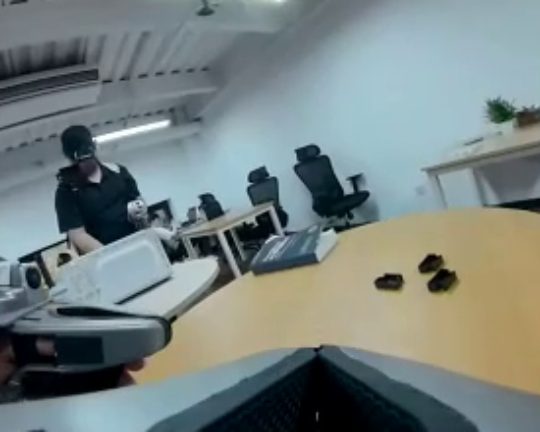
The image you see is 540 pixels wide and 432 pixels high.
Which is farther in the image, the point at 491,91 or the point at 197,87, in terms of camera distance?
the point at 197,87

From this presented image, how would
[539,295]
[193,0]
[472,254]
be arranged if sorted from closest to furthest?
[539,295] → [472,254] → [193,0]

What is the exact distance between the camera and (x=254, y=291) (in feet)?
2.757

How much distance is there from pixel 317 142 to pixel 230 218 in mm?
1398

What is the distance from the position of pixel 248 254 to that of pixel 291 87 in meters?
2.469

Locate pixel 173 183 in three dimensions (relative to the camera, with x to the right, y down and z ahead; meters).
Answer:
(-1.828, -0.600, 5.584)

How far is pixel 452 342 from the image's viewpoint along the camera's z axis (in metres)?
0.327

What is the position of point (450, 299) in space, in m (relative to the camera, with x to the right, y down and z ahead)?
(0.284, 0.138, 0.412)

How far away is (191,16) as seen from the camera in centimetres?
245.7

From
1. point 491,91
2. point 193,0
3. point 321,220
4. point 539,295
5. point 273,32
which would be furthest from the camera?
point 321,220

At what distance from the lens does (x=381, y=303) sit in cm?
50.2

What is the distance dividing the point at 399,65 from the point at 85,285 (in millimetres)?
2903

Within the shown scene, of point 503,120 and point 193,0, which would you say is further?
point 193,0

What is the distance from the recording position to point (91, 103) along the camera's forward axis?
3.256m

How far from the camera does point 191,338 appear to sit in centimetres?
69.1

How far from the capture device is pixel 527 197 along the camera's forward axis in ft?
6.495

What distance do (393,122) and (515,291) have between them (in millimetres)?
2729

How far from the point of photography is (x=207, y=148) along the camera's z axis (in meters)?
5.539

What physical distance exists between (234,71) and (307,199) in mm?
2141

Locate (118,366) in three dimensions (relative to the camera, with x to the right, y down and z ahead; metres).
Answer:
(-0.120, 0.116, 0.212)

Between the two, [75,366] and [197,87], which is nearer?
[75,366]

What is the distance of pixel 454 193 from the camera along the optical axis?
2.473 meters

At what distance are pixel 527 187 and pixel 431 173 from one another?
119.6cm
